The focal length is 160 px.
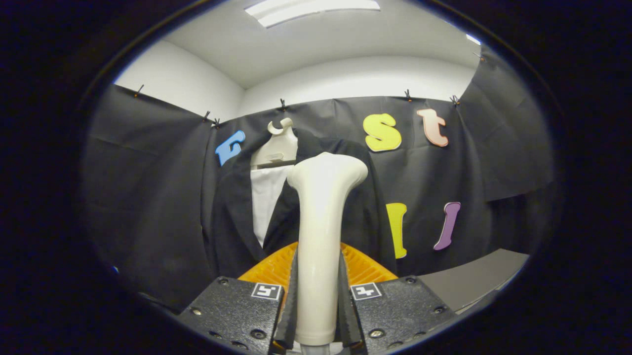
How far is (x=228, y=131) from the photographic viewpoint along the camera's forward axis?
970 millimetres

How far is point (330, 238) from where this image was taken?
0.117m

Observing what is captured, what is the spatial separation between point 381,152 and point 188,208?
3.801 ft

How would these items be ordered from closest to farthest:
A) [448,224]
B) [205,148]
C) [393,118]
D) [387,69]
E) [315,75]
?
[448,224] → [393,118] → [205,148] → [387,69] → [315,75]

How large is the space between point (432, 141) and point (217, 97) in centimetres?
207.6

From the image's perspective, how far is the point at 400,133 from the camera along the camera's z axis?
2.492ft

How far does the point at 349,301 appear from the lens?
6.0cm

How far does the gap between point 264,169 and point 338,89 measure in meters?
1.260

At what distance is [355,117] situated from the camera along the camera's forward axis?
0.830 meters

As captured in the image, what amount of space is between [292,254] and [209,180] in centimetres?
104.5

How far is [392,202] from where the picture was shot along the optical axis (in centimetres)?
68.8

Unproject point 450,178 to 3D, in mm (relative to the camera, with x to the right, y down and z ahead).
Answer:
(700, -32, 661)

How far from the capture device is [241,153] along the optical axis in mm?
369

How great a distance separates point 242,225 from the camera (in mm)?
296

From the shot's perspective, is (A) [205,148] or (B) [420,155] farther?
(A) [205,148]

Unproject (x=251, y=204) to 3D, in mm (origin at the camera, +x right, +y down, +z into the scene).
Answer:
(-149, 52, 327)

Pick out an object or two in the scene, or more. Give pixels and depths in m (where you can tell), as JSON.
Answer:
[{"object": "pale hanger", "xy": [276, 145]}, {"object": "white shirt", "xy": [266, 197], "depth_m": 0.329}, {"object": "black jacket", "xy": [232, 212], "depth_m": 0.308}, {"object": "cream garment steamer", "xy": [320, 231], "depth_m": 0.118}]

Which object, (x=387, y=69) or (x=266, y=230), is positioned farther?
(x=387, y=69)
